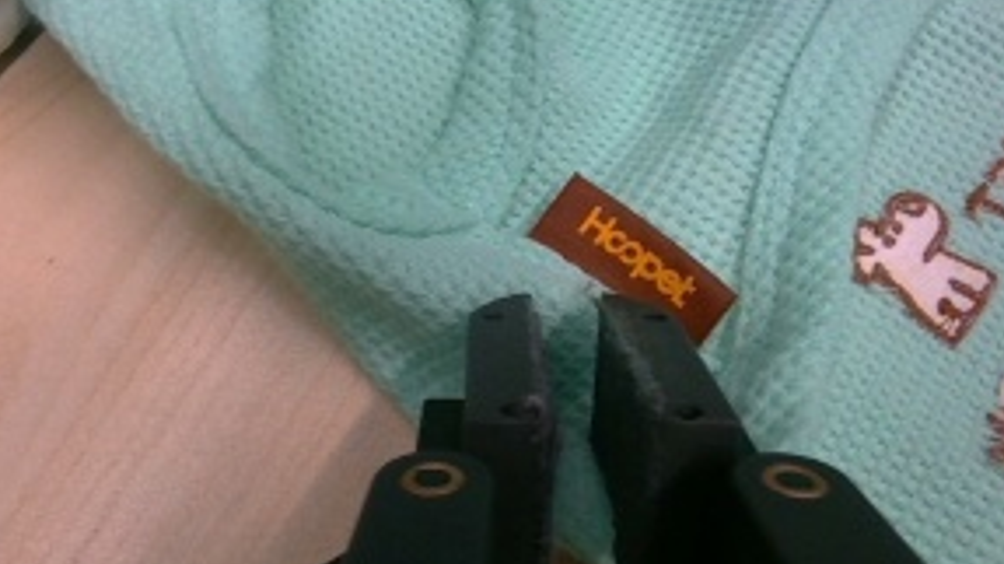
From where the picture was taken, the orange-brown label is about 3.8 inches away.
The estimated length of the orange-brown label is 1.0 inches.
